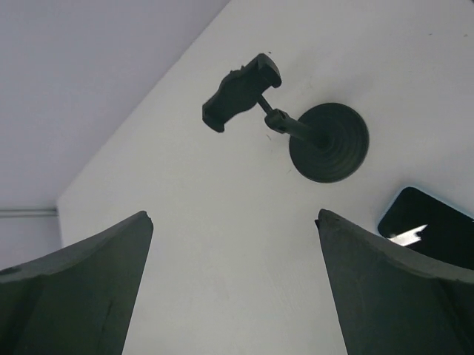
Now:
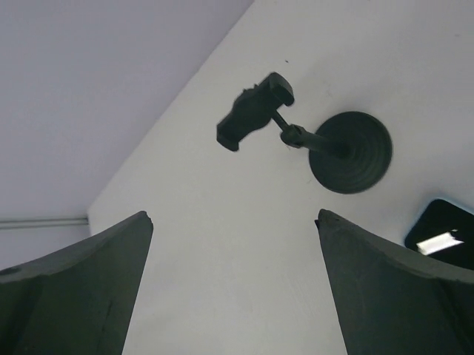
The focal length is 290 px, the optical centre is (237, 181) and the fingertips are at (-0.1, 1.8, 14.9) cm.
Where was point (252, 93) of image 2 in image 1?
[239, 73]
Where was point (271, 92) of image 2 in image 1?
[259, 73]
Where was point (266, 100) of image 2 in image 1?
[253, 82]
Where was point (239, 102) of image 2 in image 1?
[226, 82]
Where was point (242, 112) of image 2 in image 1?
[229, 93]
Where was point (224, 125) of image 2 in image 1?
[211, 105]
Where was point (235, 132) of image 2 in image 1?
[222, 112]
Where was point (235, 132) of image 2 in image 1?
[221, 113]
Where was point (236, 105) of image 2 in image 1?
[223, 85]
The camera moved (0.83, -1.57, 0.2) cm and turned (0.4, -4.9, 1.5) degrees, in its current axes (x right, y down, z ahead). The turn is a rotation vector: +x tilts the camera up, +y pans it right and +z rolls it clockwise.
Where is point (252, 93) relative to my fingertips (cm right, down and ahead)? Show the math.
Same point in image 1: (239, 73)
Lens distortion: small
With the camera's turn undone = (239, 73) rotated by (-0.4, 4.9, -1.5) degrees = (261, 75)
Disparity in y = 75 - 93 = -18 px
Pixels from centre = 75 - 181 = -106 px
Depth = (focal length * move down - pixels from centre * move ahead) / disparity = (290 * (-1.57) - (-106) * 0.2) / (-18) = (-455.3 - (-21.2)) / (-18) = -434.1 / (-18) = 24.1 cm
Right of the camera = (x - centre x) * depth / focal length = (252 - 237) * 24.1 / 290 = 1.2 cm
Down from the camera = (y - centre y) * depth / focal length = (93 - 181) * 24.1 / 290 = -7.3 cm
Offset = (right, down, depth) - fingertips = (1.2, -7.3, 24.1) - (-0.1, 1.8, 14.9) = (1.3, -9.1, 9.2) cm
Between the fingers? no
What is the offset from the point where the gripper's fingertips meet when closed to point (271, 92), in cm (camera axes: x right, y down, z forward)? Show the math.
Same point in image 1: (259, 73)
Lens distortion: small
With the camera's turn undone = (259, 73) rotated by (-0.4, 4.9, -1.5) degrees = (281, 73)
Disparity in y = 73 - 92 = -19 px
Pixels from centre = 73 - 181 = -108 px
Depth = (focal length * move down - pixels from centre * move ahead) / disparity = (290 * (-1.57) - (-108) * 0.2) / (-19) = (-455.3 - (-21.6)) / (-19) = -433.7 / (-19) = 22.8 cm
Right of the camera = (x - centre x) * depth / focal length = (271 - 237) * 22.8 / 290 = 2.7 cm
Down from the camera = (y - centre y) * depth / focal length = (92 - 181) * 22.8 / 290 = -7.0 cm
Offset = (right, down, depth) - fingertips = (2.7, -7.0, 22.8) - (-0.1, 1.8, 14.9) = (2.8, -8.8, 7.9) cm
Between the fingers? no
